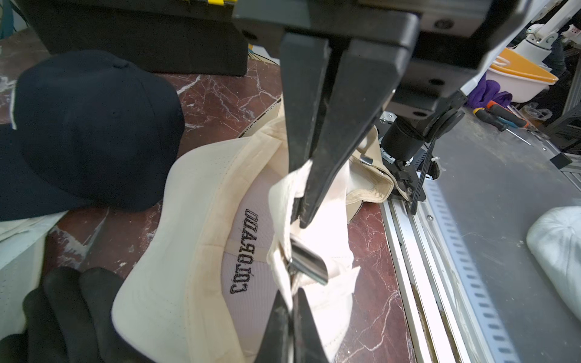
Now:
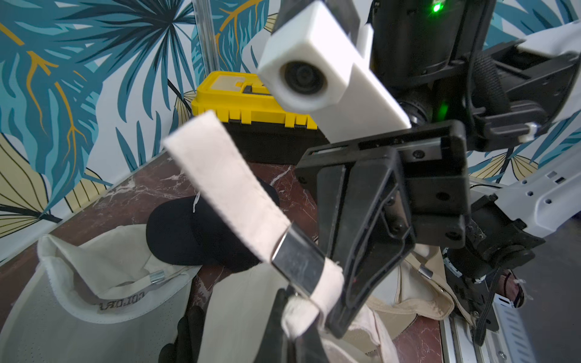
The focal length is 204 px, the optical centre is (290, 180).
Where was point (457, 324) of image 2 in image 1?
[395, 204]
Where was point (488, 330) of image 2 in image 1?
[419, 201]
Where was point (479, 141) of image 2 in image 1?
moved
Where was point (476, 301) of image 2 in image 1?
[408, 180]
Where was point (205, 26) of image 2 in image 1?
out of view
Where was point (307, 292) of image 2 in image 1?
moved
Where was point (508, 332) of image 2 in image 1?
[432, 199]
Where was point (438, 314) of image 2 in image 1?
[379, 198]
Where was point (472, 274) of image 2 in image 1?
[403, 157]
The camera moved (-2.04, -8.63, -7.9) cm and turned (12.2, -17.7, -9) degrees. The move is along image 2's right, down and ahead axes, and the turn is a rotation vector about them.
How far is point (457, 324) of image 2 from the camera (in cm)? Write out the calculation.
Match in image 1: (395, 204)
Lens distortion: small, but non-square pixels can throw off triangulation
Depth ≈ 33.1 cm
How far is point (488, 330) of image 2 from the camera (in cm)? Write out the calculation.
Match in image 1: (419, 201)
Lens distortion: small, but non-square pixels can throw off triangulation
Depth ≈ 32.7 cm
